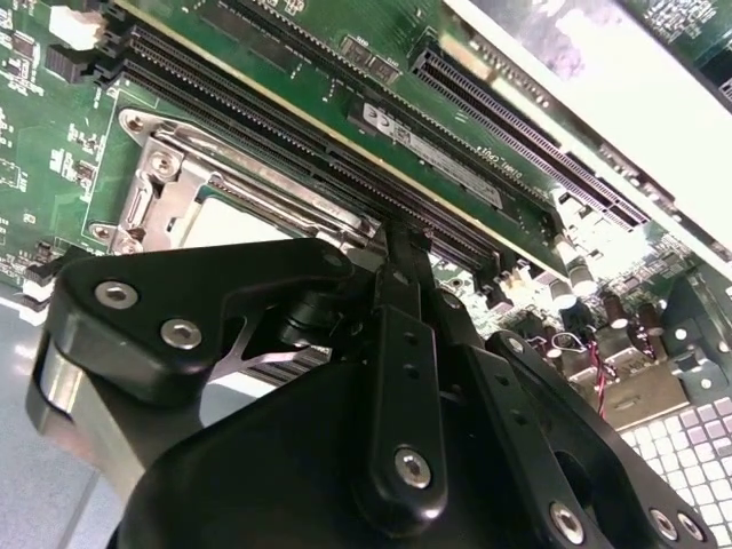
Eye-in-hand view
how far away is the spot at pixel (82, 296) from the cpu @ (228, 223)
Give it in meters.
Answer:
About 0.09m
Which of the spot at pixel (214, 307) or the cover @ (172, 189) is the shorter distance from the camera?
Answer:
The spot at pixel (214, 307)
Where along the depth axis is the spot at pixel (450, 178), counting from the camera? Give it in meters.
Answer:
About 0.12m
How far from the camera would you say the spot at pixel (82, 296) is? Give it in meters.
Answer:
About 0.07m
camera to the cpu @ (228, 223) distance pls
Give it in meters.
Answer:
About 0.16m
depth of the spot at pixel (485, 485)
Give it in meters.
Answer:
About 0.07m
Depth of the spot at pixel (533, 213) from the viewer? Give it in meters.
Answer:
About 0.14m
If you stretched a string from the spot at pixel (510, 272) straight to the spot at pixel (214, 307), how long would it be? Give it in meters.
Answer:
About 0.11m
